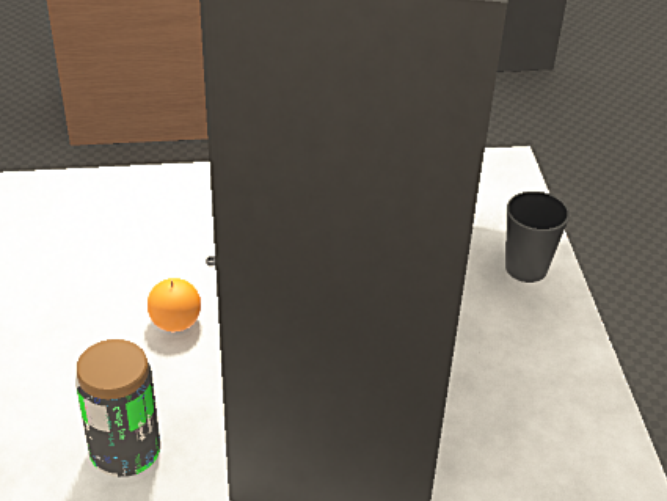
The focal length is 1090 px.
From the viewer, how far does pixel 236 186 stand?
0.854 m

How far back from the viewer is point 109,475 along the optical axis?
1.159 meters

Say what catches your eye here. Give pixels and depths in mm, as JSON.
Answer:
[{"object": "cup", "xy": [531, 244], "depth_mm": 1357}, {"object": "jar", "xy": [118, 407], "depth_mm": 1083}]

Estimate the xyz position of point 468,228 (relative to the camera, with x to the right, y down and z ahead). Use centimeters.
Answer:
(10.3, -1.7, 84.1)

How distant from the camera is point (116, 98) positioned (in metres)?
2.718

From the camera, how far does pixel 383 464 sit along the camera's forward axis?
3.456 ft

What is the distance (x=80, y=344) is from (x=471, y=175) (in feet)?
2.187

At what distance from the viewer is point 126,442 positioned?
1.121m

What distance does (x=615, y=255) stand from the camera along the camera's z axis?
2.550 m

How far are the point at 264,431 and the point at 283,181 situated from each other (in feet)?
1.025

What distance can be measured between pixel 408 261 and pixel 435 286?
3.3cm

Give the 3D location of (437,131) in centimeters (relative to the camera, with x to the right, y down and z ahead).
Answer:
(7.4, -8.6, 78.6)

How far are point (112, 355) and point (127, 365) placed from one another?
0.022m

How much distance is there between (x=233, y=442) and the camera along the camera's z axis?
1075mm

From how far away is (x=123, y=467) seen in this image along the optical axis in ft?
3.764
